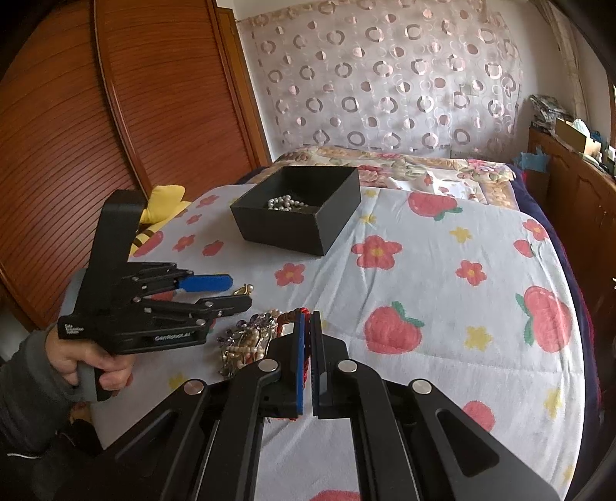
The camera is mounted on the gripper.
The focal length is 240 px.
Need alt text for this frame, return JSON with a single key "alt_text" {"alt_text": "Gripper view of beaded jewelry and an open black box on a white sheet with fruit and flower prints"}
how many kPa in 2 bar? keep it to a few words 200 kPa
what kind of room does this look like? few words A bedroom
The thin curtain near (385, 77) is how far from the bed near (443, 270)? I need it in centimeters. 190.8
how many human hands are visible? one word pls One
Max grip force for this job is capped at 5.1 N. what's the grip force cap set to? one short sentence The grip force is capped at 5.1 N.
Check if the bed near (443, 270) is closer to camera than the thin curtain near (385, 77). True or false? true
